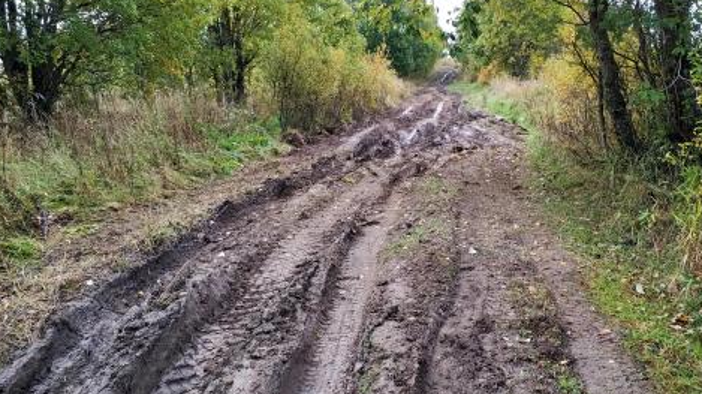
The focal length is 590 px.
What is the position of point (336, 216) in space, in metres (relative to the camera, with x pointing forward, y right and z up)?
(6.86, -0.17, -0.23)

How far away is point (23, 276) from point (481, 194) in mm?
5540

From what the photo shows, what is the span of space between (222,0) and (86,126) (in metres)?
7.55

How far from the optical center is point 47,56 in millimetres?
9995

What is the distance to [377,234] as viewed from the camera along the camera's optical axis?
6311 mm

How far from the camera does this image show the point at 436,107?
21.9 meters

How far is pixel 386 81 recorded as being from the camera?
75.1 feet

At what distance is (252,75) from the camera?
15822 millimetres

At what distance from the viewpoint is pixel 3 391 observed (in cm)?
345

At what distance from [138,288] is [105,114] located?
5.27m

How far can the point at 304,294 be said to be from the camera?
4.74m

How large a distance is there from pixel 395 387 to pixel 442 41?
4.70 metres

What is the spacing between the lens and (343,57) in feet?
53.4

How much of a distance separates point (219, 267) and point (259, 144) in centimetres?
640

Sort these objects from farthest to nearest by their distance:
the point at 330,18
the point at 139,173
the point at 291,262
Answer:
1. the point at 330,18
2. the point at 139,173
3. the point at 291,262

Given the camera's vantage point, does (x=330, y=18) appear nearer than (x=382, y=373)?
No

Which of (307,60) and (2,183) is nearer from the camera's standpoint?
(2,183)

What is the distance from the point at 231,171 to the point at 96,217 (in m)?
3.02

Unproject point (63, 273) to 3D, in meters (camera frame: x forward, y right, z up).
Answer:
(4.94, -2.36, -0.63)

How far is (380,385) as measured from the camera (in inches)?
139

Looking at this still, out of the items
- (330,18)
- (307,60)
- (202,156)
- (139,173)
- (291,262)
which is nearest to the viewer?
(291,262)

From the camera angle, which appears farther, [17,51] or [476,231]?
[17,51]

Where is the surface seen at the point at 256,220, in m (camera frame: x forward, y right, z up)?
(6.73, -1.07, -0.27)
